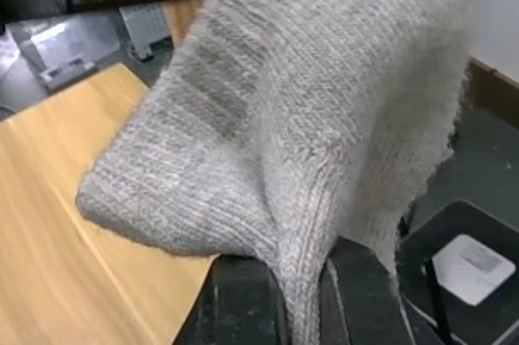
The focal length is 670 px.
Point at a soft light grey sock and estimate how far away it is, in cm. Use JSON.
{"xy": [290, 131], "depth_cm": 9.1}
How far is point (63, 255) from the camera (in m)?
0.395
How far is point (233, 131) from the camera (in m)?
0.097
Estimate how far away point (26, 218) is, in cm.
42.8
